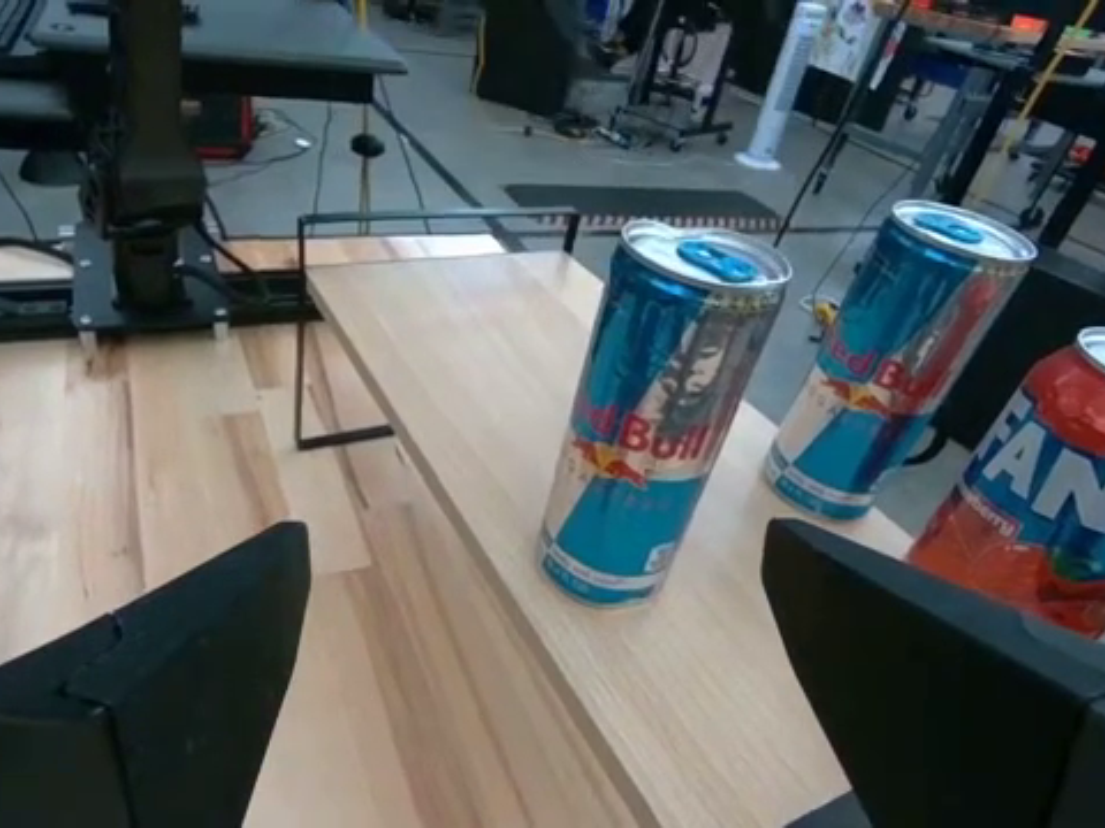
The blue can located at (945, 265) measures 5.1 cm across.
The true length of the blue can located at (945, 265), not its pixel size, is 13.9 cm.
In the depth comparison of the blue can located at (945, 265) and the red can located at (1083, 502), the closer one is the red can.
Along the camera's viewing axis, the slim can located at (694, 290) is 21.1 cm out.
